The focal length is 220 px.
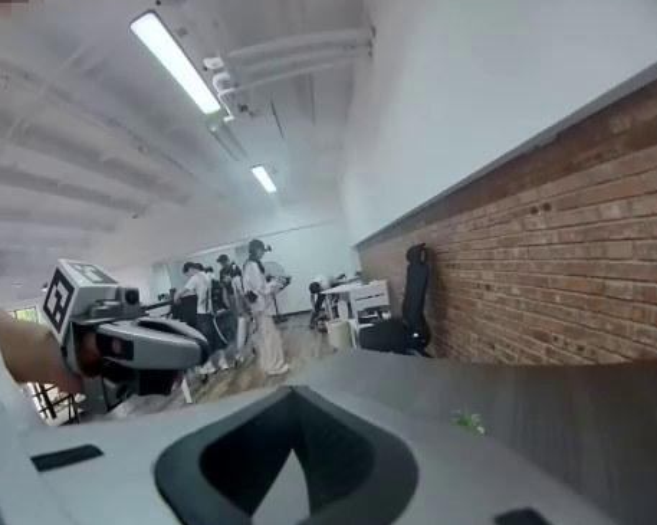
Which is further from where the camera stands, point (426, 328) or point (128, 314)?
point (426, 328)

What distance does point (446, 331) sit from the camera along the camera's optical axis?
1.659 meters

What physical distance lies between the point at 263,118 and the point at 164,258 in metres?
4.394

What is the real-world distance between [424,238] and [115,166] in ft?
15.596

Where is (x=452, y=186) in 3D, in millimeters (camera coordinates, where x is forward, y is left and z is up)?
(1133, -695, 428)

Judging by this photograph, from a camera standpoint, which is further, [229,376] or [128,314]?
[229,376]

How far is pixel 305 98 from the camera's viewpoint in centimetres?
238.5

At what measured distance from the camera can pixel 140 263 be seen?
4.435m

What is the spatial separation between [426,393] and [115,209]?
6095mm

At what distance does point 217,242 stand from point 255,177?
1.796 meters

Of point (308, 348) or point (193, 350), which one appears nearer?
point (193, 350)

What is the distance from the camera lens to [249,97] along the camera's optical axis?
1987 mm

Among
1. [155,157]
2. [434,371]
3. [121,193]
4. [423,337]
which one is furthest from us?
[121,193]

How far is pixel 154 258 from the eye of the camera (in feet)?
14.683

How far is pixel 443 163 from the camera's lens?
1.139m

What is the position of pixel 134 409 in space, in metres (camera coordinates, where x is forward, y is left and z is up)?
(1.415, 2.005, -1.541)

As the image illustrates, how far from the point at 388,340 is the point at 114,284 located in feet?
5.962

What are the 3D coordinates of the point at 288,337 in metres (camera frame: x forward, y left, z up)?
(3.585, 0.687, -1.312)

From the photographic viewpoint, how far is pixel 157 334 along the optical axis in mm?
146

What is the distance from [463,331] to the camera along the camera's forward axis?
1.403m

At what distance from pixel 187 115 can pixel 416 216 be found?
9.767 feet

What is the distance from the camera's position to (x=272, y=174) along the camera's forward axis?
3932 millimetres

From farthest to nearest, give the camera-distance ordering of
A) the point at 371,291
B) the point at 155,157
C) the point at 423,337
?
1. the point at 155,157
2. the point at 371,291
3. the point at 423,337
